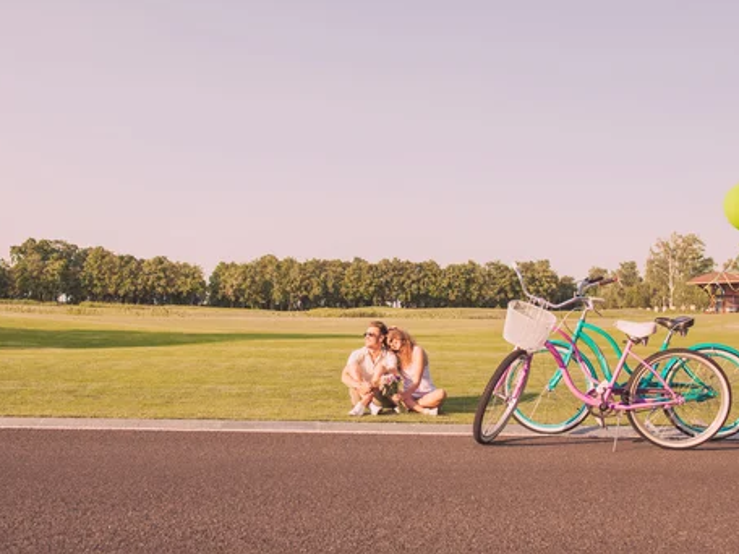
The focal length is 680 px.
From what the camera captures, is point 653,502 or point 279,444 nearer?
point 653,502

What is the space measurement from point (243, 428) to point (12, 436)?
7.23 feet

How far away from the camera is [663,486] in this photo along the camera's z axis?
16.7 feet

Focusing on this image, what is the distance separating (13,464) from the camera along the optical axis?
5367mm

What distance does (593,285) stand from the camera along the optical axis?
670cm

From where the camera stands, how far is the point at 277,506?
438 cm

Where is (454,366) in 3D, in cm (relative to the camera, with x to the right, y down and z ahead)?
(213, 226, 1692)

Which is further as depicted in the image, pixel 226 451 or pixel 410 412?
pixel 410 412

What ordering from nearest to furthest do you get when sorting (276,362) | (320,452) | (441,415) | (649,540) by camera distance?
(649,540) → (320,452) → (441,415) → (276,362)

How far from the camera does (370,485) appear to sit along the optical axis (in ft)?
16.1

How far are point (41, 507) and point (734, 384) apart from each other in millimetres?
6294

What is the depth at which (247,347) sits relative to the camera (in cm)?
2288

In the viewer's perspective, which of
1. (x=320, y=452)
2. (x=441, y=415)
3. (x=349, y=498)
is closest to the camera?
(x=349, y=498)

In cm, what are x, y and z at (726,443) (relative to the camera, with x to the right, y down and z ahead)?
(365, 170, 687)

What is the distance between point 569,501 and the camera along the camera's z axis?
4.63 m

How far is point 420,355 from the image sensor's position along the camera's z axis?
29.2 ft

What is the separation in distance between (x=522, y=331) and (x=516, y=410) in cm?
96

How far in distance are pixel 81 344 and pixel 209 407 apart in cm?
1969

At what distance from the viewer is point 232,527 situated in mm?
3942

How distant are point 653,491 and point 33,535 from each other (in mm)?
4127

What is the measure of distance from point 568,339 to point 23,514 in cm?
491

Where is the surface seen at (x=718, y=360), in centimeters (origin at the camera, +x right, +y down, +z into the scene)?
(366, 88, 707)
